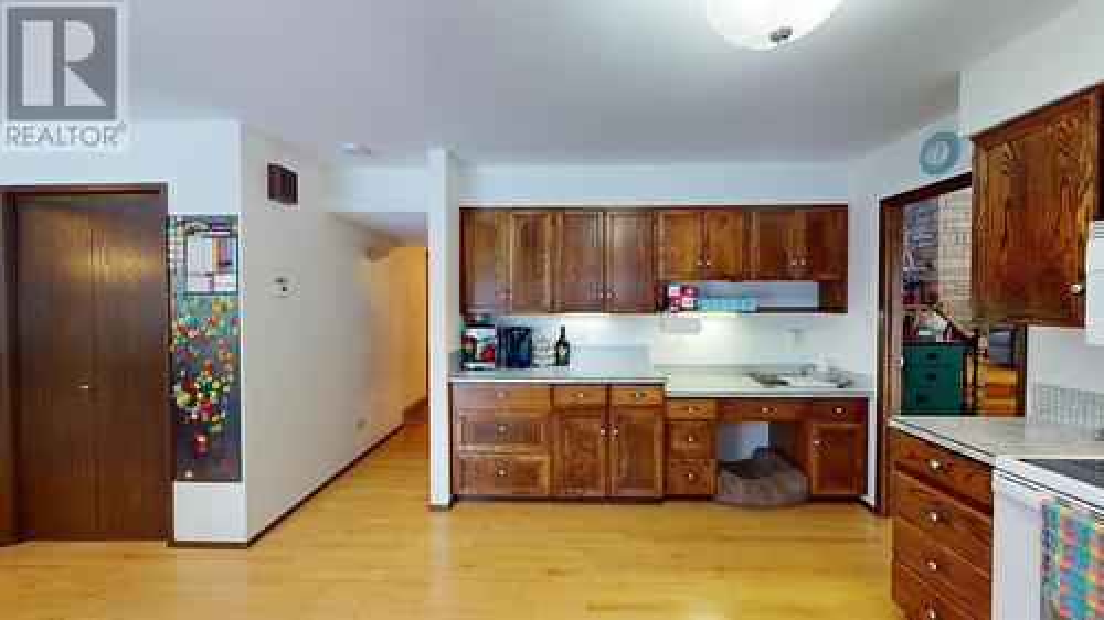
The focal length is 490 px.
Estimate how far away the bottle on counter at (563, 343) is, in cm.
398.3
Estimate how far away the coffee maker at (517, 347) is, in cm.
390.4
